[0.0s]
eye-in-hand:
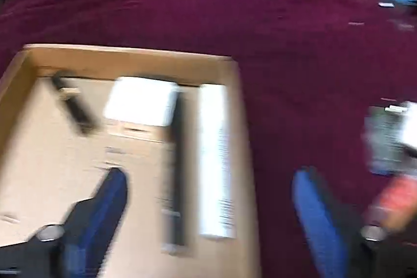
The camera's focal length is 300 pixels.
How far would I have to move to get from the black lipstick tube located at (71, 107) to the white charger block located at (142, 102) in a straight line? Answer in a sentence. That's roughly 6 centimeters.
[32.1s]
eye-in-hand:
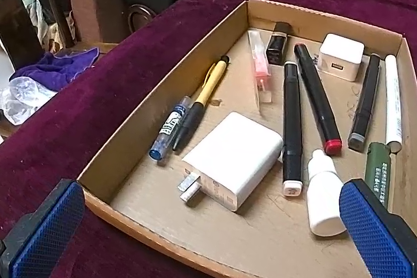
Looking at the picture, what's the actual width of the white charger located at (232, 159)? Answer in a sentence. My estimate is 5 centimeters.
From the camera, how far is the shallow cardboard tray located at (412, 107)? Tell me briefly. Somewhere near 21 centimeters.
